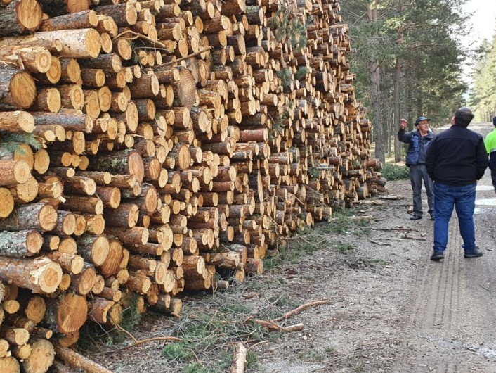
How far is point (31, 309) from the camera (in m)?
3.883
